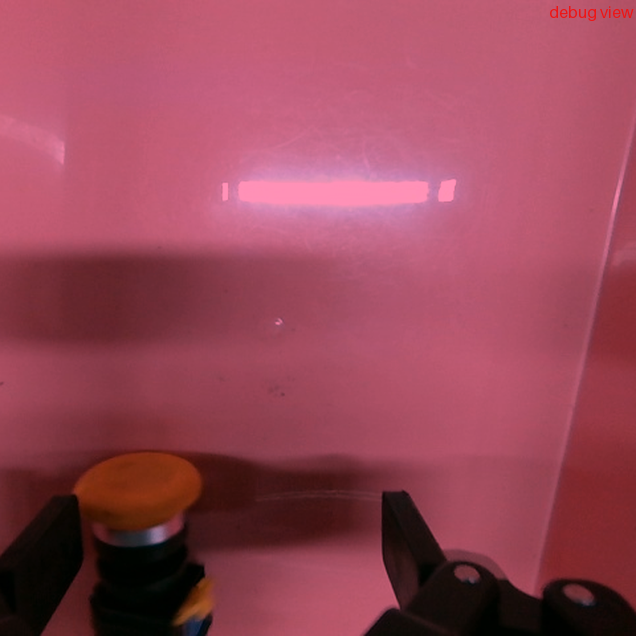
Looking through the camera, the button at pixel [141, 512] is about 14.3 cm away.
